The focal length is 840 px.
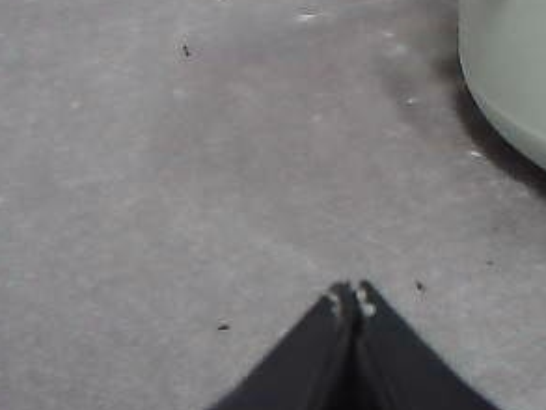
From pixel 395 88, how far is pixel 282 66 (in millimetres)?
74

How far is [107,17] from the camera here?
57.3 cm

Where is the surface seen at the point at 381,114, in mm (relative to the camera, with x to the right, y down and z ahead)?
(53, -45, 414)

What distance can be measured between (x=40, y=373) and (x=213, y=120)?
6.66 inches

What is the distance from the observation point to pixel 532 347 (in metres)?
0.277

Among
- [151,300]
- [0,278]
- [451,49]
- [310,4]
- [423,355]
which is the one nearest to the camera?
[423,355]

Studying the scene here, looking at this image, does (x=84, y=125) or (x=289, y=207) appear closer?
(x=289, y=207)

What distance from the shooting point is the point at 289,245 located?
13.49 inches

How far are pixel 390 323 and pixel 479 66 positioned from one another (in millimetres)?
242

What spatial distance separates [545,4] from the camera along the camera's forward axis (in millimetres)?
279

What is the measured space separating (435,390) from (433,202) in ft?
0.850

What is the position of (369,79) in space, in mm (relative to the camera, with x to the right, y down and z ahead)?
(52, -67, 445)

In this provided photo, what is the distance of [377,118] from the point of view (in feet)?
1.349

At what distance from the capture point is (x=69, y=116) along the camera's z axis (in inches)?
18.30

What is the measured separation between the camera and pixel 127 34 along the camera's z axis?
1.790ft

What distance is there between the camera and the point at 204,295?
1.074 ft

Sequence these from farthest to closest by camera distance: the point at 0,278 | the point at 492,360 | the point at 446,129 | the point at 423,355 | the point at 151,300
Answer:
the point at 446,129, the point at 0,278, the point at 151,300, the point at 492,360, the point at 423,355

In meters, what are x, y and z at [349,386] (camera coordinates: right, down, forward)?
(0.010, 0.024, 0.116)

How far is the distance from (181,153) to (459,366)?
0.190 m

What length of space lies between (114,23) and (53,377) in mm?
314

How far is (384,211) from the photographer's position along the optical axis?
0.350 metres

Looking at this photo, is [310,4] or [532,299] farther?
[310,4]

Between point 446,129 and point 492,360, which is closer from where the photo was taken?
point 492,360
